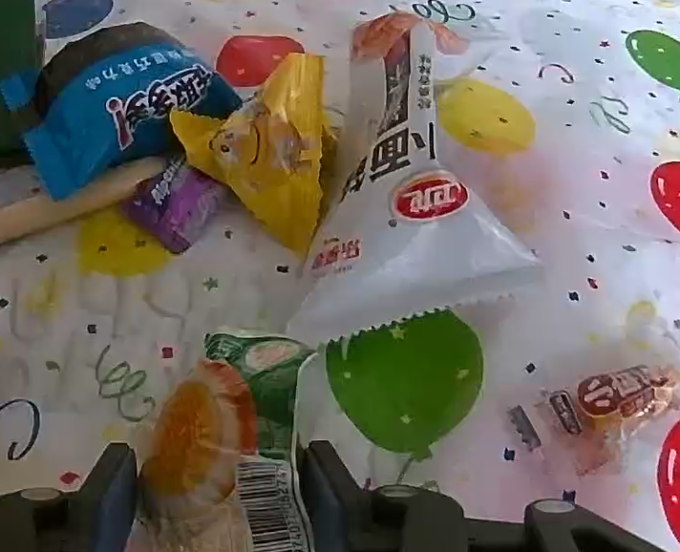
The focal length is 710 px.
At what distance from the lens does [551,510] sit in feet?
0.300

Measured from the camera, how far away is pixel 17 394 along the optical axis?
0.183 meters

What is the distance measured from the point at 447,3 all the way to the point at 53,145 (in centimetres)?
20.2

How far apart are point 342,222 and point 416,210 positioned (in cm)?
2.3

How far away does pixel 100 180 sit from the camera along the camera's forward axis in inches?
8.88

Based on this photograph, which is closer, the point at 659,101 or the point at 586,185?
the point at 586,185

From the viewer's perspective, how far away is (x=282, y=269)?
0.218m

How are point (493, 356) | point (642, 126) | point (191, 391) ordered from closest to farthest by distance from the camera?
point (191, 391) → point (493, 356) → point (642, 126)

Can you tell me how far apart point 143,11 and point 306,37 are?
0.079m

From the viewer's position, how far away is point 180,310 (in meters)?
0.206

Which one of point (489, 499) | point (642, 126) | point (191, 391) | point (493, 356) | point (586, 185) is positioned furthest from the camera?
point (642, 126)

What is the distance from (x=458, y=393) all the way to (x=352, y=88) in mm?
105

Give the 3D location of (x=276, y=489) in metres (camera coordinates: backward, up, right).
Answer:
(-0.122, -0.037, -0.011)

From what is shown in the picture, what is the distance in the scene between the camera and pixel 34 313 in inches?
7.94

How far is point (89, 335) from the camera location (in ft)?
0.651

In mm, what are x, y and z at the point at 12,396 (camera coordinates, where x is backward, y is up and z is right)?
(-183, -34, -90)

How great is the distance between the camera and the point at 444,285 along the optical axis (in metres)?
0.188

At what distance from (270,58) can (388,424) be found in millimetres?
168

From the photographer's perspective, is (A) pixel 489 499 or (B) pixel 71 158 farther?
(B) pixel 71 158

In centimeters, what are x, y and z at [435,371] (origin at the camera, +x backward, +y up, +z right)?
(-19.3, -2.5, 2.6)

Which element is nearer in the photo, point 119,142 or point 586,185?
point 119,142

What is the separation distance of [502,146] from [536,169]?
1.6cm

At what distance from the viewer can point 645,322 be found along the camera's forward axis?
211mm
